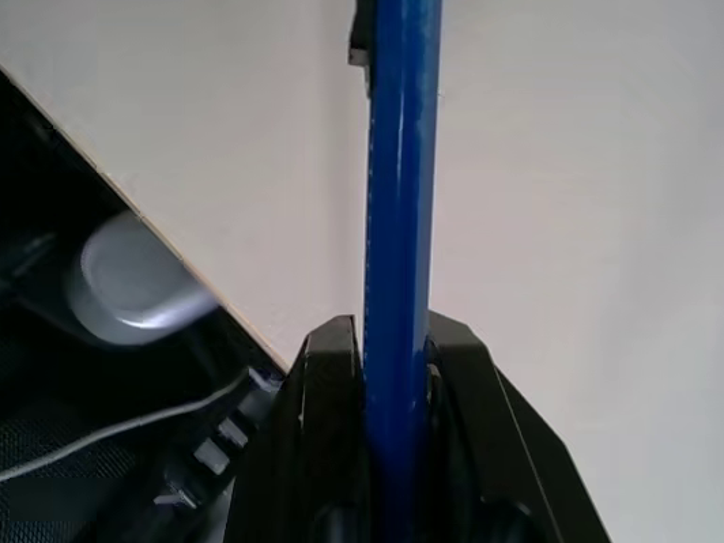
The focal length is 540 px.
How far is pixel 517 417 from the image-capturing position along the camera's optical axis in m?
0.07

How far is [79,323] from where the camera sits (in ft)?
1.16

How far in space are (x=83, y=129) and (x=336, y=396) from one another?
17.2cm

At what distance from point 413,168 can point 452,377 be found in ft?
0.09

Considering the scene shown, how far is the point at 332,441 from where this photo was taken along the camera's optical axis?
0.205 feet

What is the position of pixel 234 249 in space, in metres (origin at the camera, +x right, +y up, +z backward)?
(-0.046, 0.008, -0.191)

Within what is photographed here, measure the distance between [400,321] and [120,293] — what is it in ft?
1.03

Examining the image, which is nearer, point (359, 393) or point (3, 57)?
point (359, 393)

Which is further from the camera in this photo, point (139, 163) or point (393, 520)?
point (139, 163)

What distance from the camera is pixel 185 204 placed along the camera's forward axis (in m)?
0.19

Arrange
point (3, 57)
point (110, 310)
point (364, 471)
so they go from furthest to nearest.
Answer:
point (110, 310), point (3, 57), point (364, 471)

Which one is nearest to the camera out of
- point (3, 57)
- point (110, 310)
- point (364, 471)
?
point (364, 471)

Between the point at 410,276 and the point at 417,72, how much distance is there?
0.03 metres

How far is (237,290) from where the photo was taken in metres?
0.20

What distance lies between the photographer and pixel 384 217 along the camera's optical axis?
0.07 m

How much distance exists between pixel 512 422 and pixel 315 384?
0.03 meters

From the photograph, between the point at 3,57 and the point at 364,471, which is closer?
the point at 364,471

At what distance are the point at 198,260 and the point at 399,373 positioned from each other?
149 millimetres

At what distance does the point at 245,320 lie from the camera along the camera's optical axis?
204 millimetres

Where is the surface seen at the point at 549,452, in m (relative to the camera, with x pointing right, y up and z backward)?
(0.022, -0.022, -0.064)

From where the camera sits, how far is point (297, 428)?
6.5 cm

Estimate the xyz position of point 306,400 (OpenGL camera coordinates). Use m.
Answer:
(-0.007, -0.017, -0.069)

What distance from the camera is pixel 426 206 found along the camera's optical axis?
0.07 meters
